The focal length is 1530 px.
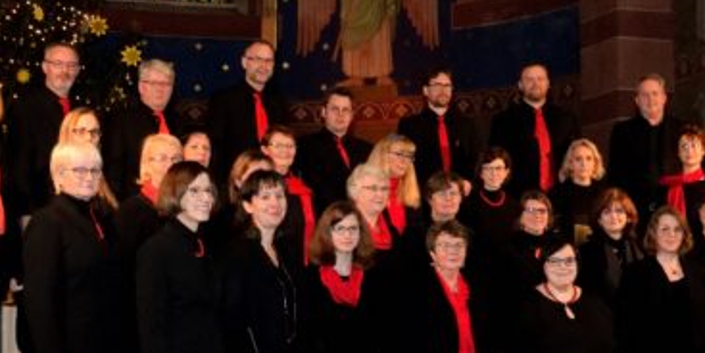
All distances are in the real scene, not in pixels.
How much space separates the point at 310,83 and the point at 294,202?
870 centimetres

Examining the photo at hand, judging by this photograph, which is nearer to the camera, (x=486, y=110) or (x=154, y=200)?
(x=154, y=200)

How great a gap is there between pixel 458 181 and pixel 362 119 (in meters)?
7.83

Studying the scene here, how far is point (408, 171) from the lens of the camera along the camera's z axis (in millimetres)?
7987

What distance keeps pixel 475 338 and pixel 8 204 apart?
6.88 feet

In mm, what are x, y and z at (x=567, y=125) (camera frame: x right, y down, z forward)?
(1395, -331, 9842)

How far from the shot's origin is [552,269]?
668cm

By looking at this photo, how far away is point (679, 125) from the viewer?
900cm

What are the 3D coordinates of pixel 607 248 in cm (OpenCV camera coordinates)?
(127, 36, 752)

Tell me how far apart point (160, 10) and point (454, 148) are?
686 cm

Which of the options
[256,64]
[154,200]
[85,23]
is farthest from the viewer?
[85,23]

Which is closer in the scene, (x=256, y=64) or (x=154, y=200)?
(x=154, y=200)

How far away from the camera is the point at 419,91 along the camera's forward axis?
15.8 m

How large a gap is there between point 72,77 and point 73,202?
1.94 m

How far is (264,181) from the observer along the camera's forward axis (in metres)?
6.00

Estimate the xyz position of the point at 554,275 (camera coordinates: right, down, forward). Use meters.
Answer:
(0.89, 0.44, 6.68)

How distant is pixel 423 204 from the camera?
8.79 meters

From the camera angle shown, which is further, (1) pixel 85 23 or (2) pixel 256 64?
(1) pixel 85 23

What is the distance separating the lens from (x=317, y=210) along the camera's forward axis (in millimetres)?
8447

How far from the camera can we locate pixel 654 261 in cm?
688

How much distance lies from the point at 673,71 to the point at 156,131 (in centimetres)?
631

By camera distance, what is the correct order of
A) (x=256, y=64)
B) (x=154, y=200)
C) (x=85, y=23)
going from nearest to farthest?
(x=154, y=200)
(x=256, y=64)
(x=85, y=23)

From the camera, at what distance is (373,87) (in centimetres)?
1592
